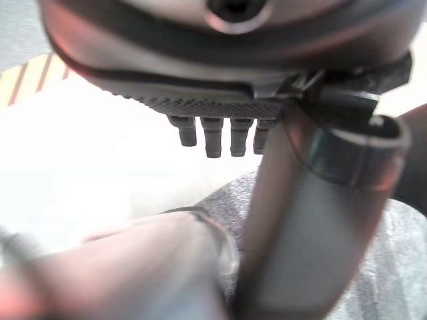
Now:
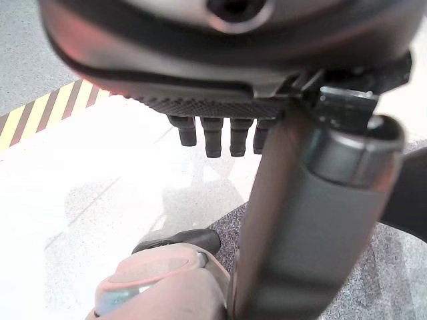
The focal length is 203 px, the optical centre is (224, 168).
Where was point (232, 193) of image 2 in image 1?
[220, 170]
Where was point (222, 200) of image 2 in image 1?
[210, 177]
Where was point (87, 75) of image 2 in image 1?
on the gripper
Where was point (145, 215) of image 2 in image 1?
[131, 192]
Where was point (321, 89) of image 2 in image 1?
on the gripper
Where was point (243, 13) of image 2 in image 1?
on the gripper
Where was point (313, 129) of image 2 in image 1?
on the gripper
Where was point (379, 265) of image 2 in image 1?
hidden
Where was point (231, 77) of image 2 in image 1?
on the gripper
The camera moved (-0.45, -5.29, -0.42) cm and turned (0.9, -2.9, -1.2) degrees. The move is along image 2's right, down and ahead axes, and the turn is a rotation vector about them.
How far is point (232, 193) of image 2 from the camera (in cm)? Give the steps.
Match in image 1: (220, 170)
Lens distortion: small
Without the rotation = (220, 170) rotated by (-0.9, 2.9, 1.2) degrees = (230, 173)
Disparity in y = 173 − 193 = -20 px
Pixels from centre = 173 − 168 = 5 px
Depth = (focal length × move down − pixels from centre × move ahead) / disparity = (203 × (-5.29) − 5 × (-0.42)) / (-20) = (-1073.87 − (-2.1)) / (-20) = -1071.77 / (-20) = 53.6 cm
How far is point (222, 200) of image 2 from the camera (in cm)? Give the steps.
Match in image 1: (210, 177)
Lens distortion: small
Without the rotation = (210, 177) rotated by (-0.9, 2.9, 1.2) degrees = (220, 180)
Disparity in y = 180 − 200 = -20 px
Pixels from centre = 180 − 168 = 12 px
Depth = (focal length × move down − pixels from centre × move ahead) / disparity = (203 × (-5.29) − 12 × (-0.42)) / (-20) = (-1073.87 − (-5.04)) / (-20) = -1068.83 / (-20) = 53.4 cm
